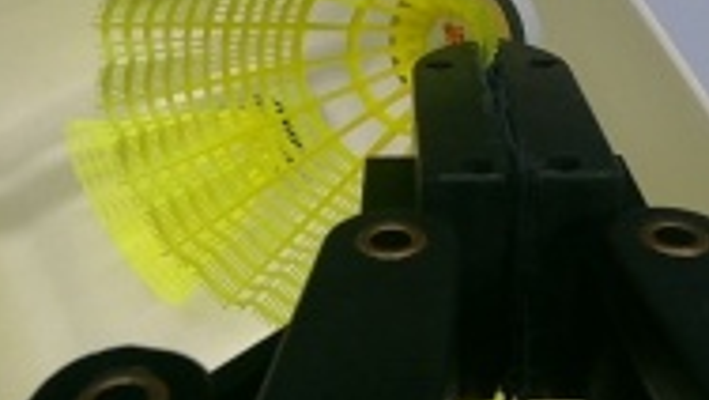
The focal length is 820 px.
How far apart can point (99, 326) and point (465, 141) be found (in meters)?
0.22

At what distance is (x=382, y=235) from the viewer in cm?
8.2

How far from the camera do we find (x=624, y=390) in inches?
3.13

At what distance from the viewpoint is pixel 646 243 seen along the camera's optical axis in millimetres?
77

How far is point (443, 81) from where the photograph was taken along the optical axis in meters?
0.11

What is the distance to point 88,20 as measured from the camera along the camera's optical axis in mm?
282

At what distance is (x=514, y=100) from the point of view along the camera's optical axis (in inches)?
4.11

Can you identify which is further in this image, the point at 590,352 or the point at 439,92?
the point at 439,92

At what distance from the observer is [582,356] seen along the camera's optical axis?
89 millimetres

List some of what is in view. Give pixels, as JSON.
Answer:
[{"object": "yellow shuttlecock", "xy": [269, 96]}]

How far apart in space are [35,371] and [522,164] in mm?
234

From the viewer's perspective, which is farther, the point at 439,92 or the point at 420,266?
the point at 439,92

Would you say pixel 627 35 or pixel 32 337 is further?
pixel 32 337

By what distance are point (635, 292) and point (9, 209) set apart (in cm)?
26.5

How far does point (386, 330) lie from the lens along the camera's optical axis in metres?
0.07

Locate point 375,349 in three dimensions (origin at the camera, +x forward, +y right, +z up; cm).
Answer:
(6.6, 0.2, -1.2)

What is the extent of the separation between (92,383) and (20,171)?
250mm

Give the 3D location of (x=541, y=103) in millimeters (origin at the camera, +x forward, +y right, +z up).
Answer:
(102, 24, 12)
